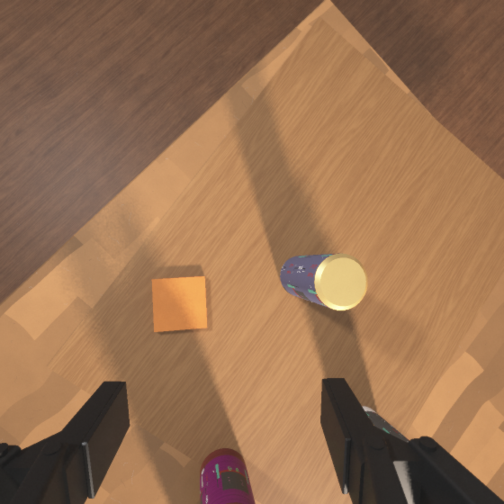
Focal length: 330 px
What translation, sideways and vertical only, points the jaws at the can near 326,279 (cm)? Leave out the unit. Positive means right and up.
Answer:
+8.1, +0.3
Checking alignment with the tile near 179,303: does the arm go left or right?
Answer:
left
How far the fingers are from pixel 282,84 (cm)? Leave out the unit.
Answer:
42.1
